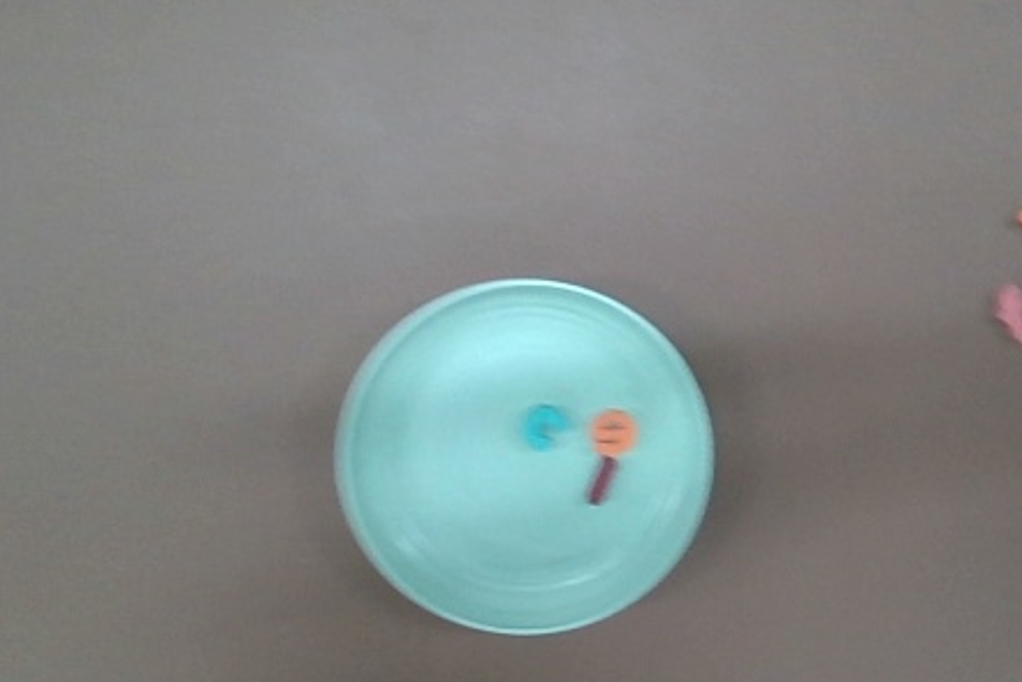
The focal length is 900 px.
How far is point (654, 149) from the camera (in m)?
0.476
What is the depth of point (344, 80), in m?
0.453
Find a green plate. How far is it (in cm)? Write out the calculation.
Location: (466, 455)
Opposite edges: (337, 456), (712, 456)
Size in the image = 712 - 337 = 375 px
Physical size: about 20.0 cm
Depth = focal length * physical size / size in the image = 900 * 20.0 / 375 = 48.0 cm
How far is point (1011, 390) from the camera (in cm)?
52.6
